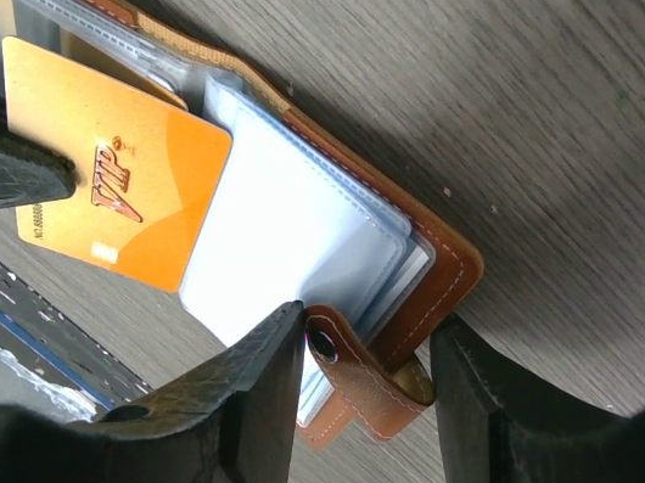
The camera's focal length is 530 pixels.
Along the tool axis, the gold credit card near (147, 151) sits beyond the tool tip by 2.7 centimeters.
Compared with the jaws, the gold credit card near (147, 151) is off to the left.
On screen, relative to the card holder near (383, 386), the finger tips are higher.
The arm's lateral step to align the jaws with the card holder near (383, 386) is 0.5 centimeters right.
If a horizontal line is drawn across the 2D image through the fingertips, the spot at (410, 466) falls below it.
